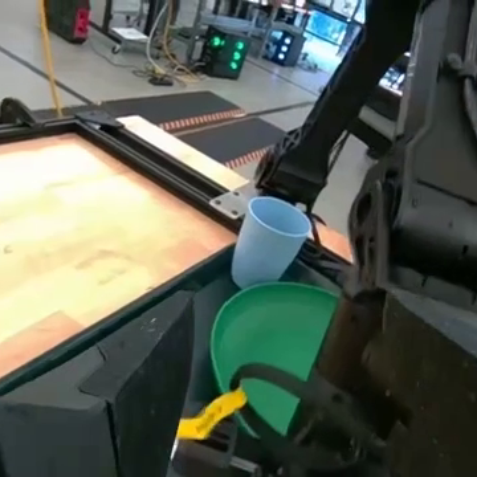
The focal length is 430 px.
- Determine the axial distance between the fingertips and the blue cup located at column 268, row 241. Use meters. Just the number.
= 0.363
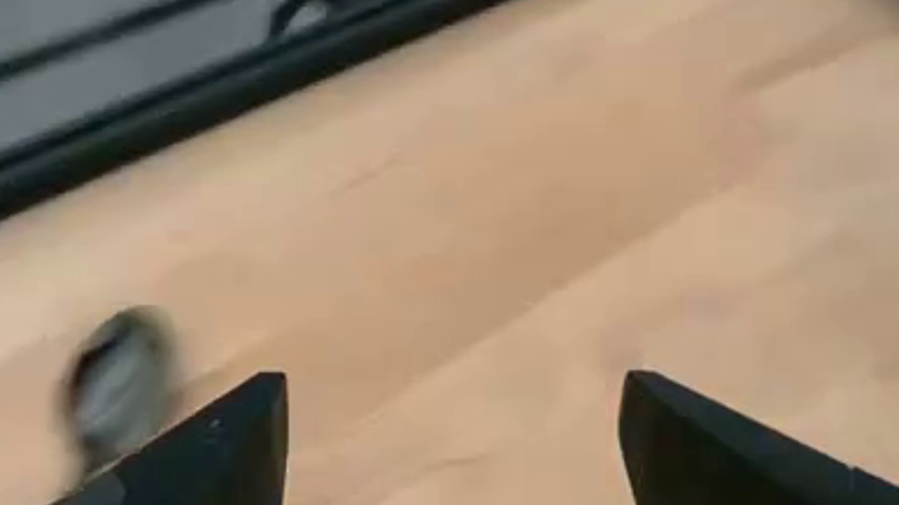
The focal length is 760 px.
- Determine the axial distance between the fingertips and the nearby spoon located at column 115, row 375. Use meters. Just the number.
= 0.151
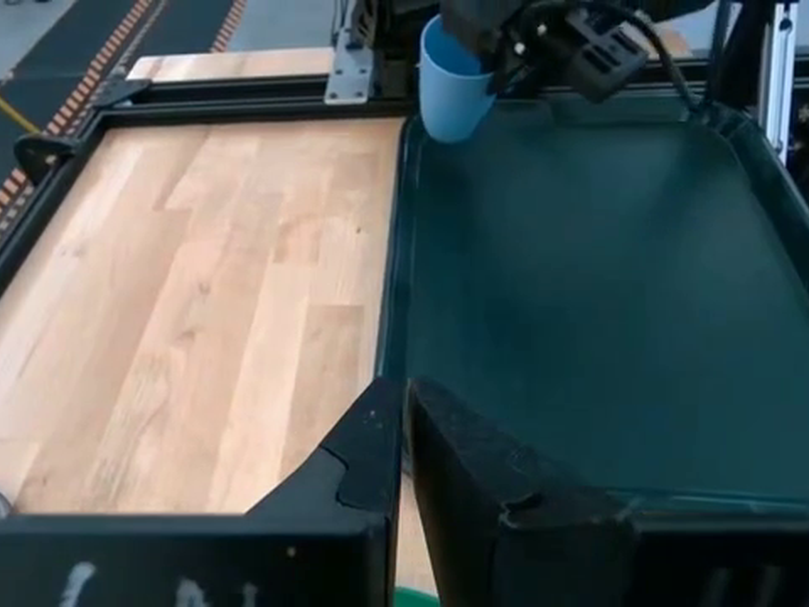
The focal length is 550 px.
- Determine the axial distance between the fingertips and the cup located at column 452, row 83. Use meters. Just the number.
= 0.407
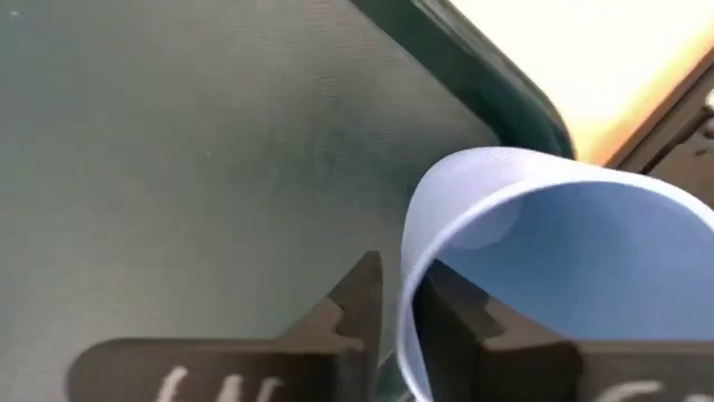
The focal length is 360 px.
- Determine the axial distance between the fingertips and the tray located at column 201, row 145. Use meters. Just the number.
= 0.069
